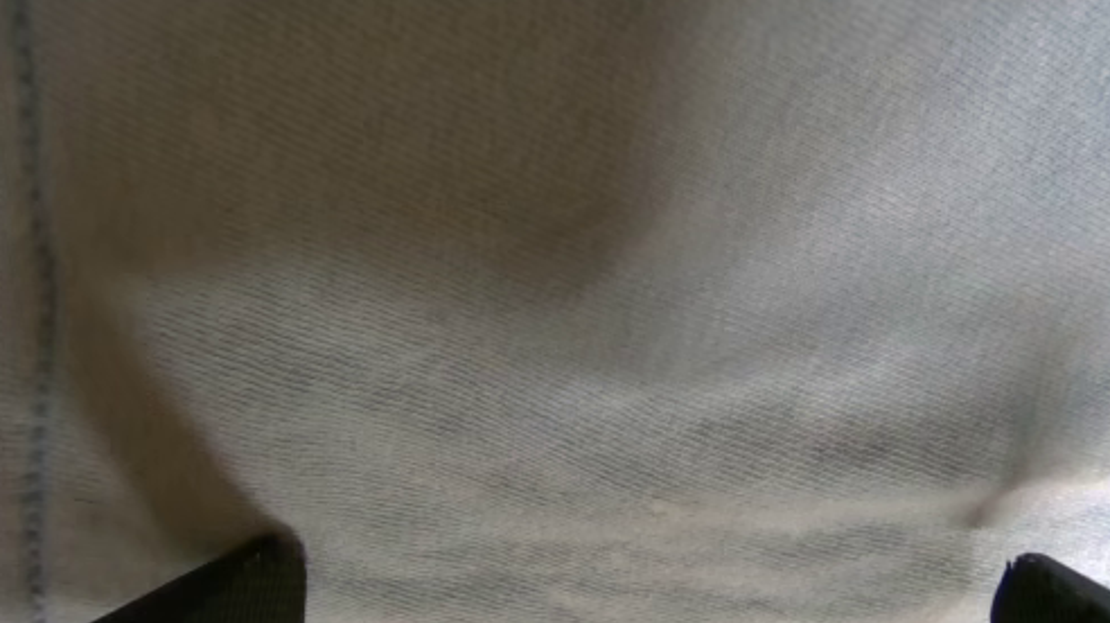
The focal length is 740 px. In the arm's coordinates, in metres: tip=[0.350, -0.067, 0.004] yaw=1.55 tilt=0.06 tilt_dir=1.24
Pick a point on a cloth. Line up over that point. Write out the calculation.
Cloth: pixel (709, 271)
Spot straight below the gripper: (644, 539)
Error right in the picture ≈ 0.007 m
Error up in the picture ≈ 0.041 m
Picture right, in the arm's axes = (cos(yaw), sin(yaw)) = (cos(1.55), sin(1.55)) = (0.021, 1.000)
Picture up, in the arm's axes = (-sin(yaw), cos(yaw)) = (-1.000, 0.021)
Move = error right × picture right + error up × picture up = 0.007 × (0.021, 1.000) + 0.041 × (-1.000, 0.021) = (-0.041, 0.008) m
Goal = tip + move = (0.350, -0.067) + (-0.041, 0.008) = (0.309, -0.059) m
Length of the move = √((-0.041)² + 0.008²) = 0.042 m
Lined up to begin with (within 0.02 m)? 0.042 ≥ 0.02, so no
